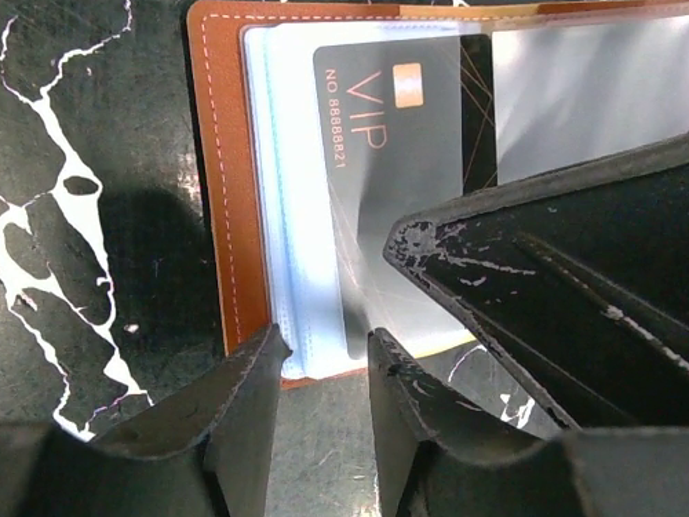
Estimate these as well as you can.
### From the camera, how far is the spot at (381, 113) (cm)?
14.4

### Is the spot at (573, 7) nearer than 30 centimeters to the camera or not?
yes

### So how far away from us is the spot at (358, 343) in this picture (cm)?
15.5

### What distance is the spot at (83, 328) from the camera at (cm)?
13.1

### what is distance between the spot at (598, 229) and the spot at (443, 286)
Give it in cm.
3.6

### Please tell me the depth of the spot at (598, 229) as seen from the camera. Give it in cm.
10.2

